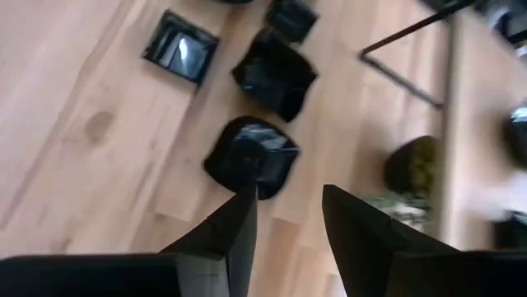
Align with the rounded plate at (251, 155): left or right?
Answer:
Left, no doubt.
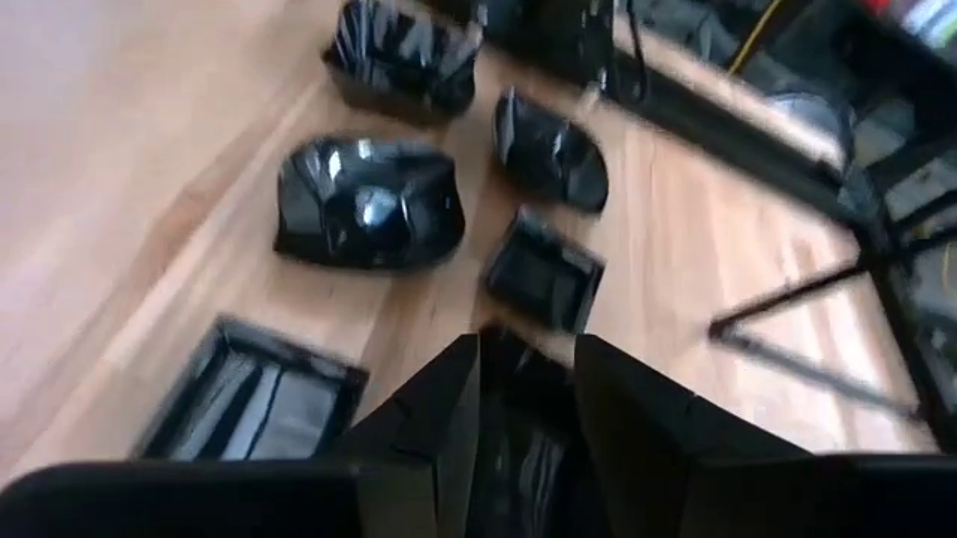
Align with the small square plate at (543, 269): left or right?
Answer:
Right, no doubt.
